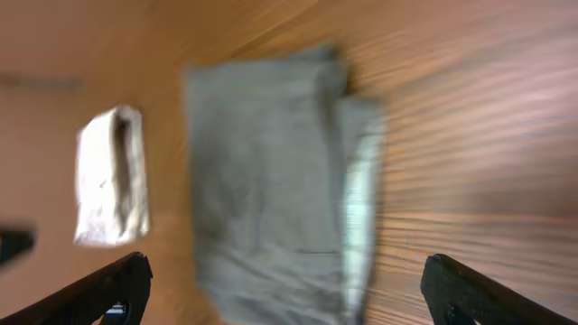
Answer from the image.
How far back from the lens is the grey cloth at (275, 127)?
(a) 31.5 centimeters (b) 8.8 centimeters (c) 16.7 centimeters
a
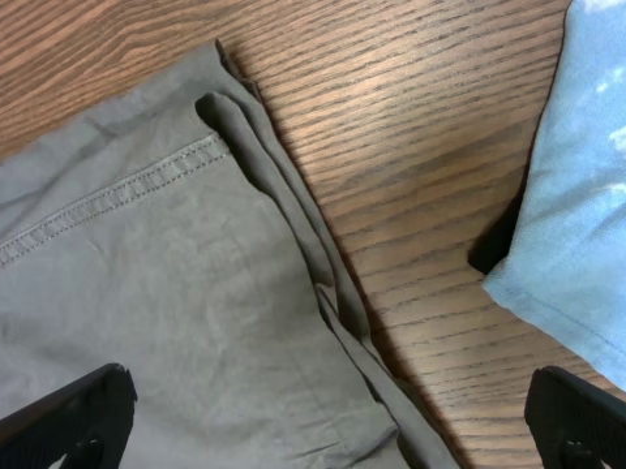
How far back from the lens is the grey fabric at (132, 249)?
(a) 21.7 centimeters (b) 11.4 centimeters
a
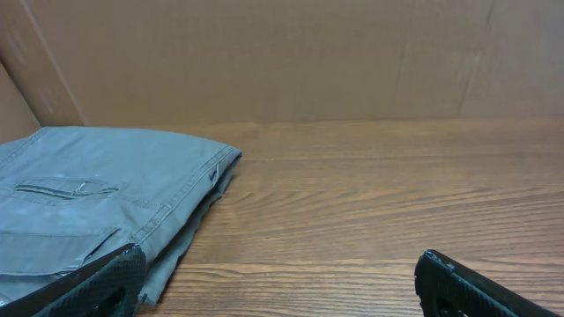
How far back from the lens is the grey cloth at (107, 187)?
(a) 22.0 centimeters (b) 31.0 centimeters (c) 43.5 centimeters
b
